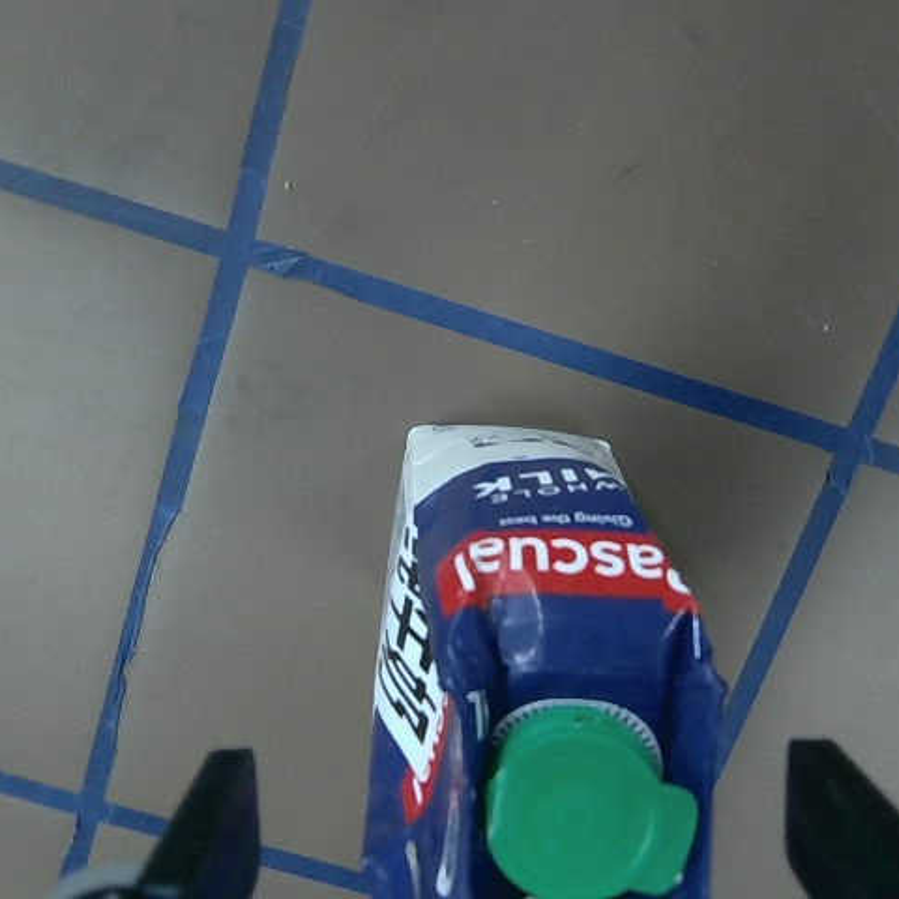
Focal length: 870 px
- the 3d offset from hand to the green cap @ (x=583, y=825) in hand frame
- 0.01 meters right / 0.00 meters down / 0.02 meters back
